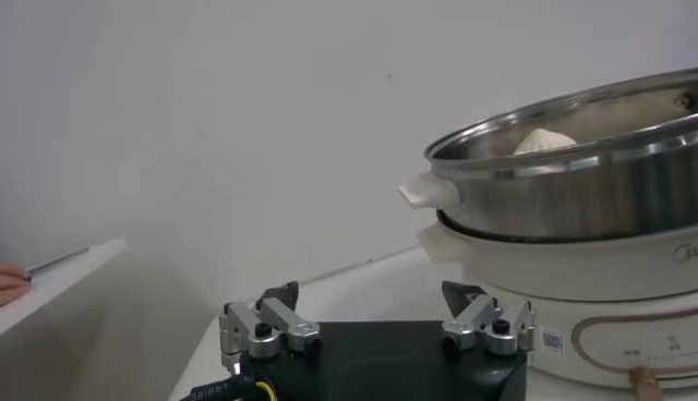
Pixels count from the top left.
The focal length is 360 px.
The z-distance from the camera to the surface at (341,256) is 696 mm.
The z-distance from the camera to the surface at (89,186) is 614 mm.
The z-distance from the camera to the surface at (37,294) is 403 mm.
